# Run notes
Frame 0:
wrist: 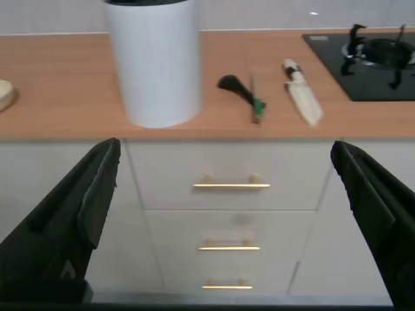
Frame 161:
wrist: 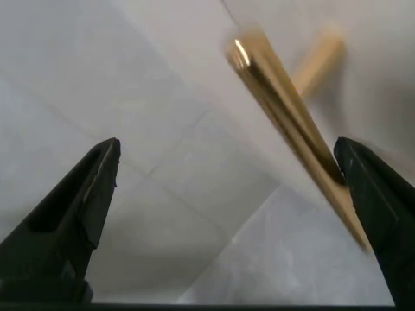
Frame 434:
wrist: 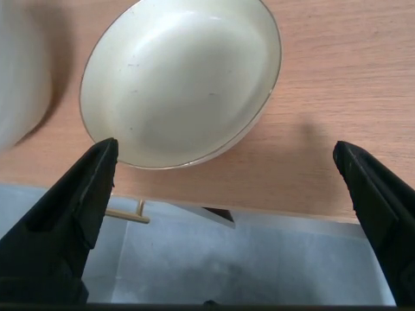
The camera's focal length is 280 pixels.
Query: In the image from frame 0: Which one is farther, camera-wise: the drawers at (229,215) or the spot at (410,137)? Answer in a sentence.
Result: Depth comparison of the drawers at (229,215) and the spot at (410,137): the farther is the drawers at (229,215).
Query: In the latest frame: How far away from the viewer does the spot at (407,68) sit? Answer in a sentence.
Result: The picture puts the spot at (407,68) at a depth of 18.2 cm.
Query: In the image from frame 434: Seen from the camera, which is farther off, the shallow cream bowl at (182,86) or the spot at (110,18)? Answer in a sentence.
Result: Looking at the shallow cream bowl at (182,86) and the spot at (110,18), the one further back is the spot at (110,18).
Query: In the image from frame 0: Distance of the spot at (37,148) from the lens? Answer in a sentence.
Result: The camera is separated from the spot at (37,148) by 49.6 cm.
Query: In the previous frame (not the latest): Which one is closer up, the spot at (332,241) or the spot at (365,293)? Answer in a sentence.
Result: When the spot at (332,241) and the spot at (365,293) are compared by distance to the camera, the closer is the spot at (365,293).
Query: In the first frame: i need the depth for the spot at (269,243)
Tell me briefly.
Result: The spot at (269,243) sits 68.5 cm from the camera.
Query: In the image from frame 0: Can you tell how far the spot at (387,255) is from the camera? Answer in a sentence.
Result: The estimated depth of the spot at (387,255) from the camera is 8.9 cm.
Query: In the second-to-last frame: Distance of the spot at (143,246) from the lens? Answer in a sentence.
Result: In camera coordinates, the spot at (143,246) has a depth of 68.9 cm.
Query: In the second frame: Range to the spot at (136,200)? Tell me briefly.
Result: The camera depth at the spot at (136,200) is 61.5 cm.
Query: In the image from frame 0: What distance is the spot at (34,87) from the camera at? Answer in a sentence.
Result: The spot at (34,87) has a depth from the camera of 58.9 cm.
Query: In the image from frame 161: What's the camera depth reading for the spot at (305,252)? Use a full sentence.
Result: The camera's distance to the spot at (305,252) comes out to 74.5 cm.
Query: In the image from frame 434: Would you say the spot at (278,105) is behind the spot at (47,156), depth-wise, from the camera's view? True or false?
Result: False.
